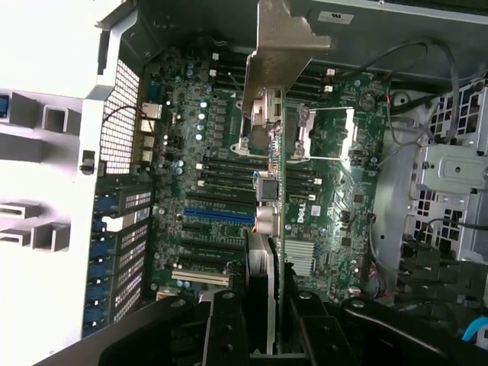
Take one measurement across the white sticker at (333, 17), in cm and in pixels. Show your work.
Actual size ~ 3.0 cm
Edge pixels: (319, 15), (351, 20)
Apparent size = sqrt((351 - 319)**2 + (20 - 15)**2) = 32 px
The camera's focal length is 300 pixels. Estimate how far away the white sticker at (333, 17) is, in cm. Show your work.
Depth = focal length * actual size / apparent size = 300 * 3.0 / 32 = 28.1 cm
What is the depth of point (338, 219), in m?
0.39
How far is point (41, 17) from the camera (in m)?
0.40
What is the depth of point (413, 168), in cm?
40.2
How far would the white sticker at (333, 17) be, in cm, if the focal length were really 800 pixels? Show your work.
Depth = focal length * actual size / apparent size = 800 * 3.0 / 32 = 75.0 cm
